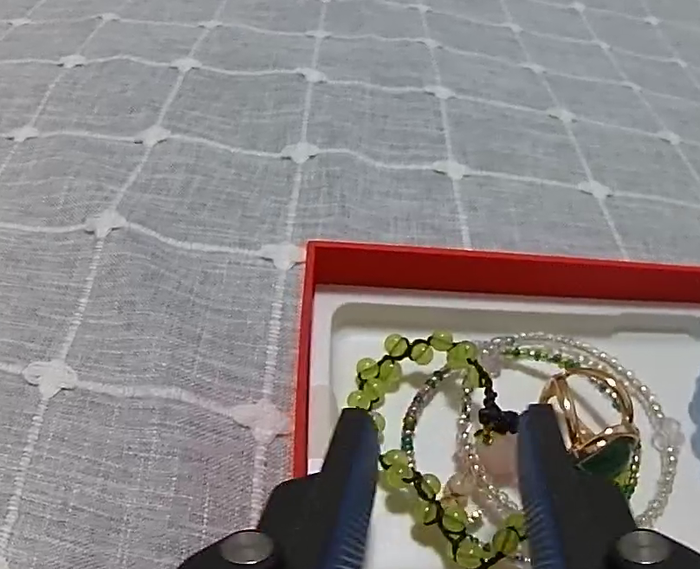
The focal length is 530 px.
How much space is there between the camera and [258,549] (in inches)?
3.12

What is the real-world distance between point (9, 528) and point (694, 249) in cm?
30.7

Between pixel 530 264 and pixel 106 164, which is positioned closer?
pixel 530 264

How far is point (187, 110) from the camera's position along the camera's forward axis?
0.304 meters

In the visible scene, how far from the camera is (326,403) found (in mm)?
152

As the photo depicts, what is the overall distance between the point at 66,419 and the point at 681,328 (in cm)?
19.4

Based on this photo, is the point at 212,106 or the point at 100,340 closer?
the point at 100,340

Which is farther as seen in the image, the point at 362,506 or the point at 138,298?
the point at 138,298

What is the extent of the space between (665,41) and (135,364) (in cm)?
47.7

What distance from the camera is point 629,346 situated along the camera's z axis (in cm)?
17.1

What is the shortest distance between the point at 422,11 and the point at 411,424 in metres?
0.356

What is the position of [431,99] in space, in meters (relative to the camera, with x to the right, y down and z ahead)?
(0.043, -0.103, 0.335)

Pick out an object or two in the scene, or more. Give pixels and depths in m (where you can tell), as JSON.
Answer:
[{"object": "green stone", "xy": [597, 436], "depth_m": 0.140}, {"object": "green bead bracelet", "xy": [402, 470]}, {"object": "red box", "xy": [567, 267], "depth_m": 0.169}, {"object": "clear bead strand", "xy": [662, 449]}, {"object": "bed", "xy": [367, 16], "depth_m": 0.404}]

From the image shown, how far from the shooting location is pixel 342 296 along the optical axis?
171 millimetres

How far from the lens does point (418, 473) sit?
0.141 metres

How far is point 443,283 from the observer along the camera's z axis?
0.566 feet

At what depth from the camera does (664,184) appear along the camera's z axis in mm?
311

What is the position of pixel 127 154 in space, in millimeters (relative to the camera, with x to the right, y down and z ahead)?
(-105, -58, 276)
